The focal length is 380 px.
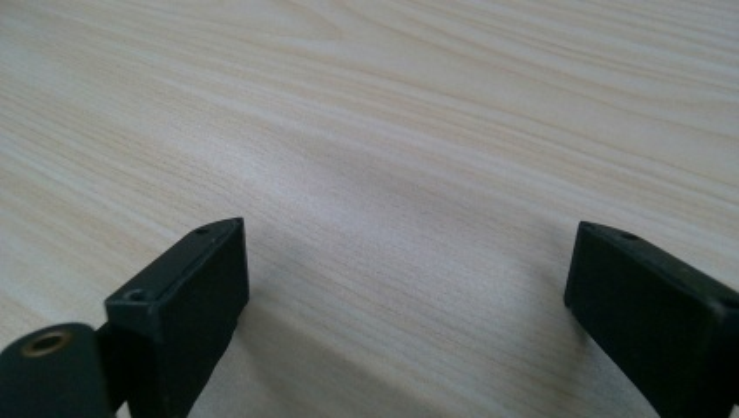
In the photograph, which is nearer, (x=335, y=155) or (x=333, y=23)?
(x=335, y=155)

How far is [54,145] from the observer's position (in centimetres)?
12.5

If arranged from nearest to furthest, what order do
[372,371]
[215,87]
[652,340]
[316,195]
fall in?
1. [652,340]
2. [372,371]
3. [316,195]
4. [215,87]

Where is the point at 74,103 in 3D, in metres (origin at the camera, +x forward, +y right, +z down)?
(0.134, -0.105, -0.038)

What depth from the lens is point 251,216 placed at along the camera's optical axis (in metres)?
0.113

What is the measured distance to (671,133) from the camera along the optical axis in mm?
128

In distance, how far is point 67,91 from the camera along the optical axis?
0.137 meters

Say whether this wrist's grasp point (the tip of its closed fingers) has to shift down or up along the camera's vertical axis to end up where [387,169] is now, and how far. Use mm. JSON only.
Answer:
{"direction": "up", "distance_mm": 19}

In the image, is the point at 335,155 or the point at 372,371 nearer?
the point at 372,371

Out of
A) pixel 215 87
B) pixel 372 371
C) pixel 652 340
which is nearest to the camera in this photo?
pixel 652 340

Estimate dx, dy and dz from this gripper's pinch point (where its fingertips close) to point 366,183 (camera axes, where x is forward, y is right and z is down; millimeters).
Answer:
(6, -9, -14)

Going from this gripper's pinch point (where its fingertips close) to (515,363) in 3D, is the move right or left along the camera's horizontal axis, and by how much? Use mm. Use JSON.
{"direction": "right", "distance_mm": 28}

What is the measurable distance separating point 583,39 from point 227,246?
156 mm

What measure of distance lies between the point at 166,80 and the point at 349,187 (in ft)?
0.272

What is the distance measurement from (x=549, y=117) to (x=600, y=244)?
69 mm

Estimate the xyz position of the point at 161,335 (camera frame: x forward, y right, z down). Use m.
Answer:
(0.053, -0.029, 0.018)

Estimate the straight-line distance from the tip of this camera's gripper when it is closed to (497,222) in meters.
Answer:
0.029

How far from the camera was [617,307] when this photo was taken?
0.072 meters

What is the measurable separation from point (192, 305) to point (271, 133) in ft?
0.256

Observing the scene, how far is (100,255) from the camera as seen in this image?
0.107 m

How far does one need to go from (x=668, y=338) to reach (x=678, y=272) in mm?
11

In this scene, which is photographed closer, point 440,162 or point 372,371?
point 372,371

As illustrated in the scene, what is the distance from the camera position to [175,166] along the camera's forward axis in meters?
0.121

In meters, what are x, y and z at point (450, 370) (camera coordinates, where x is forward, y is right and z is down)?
(0.093, 0.020, 0.040)

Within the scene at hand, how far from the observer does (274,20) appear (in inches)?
6.13

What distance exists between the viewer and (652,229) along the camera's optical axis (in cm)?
11.2
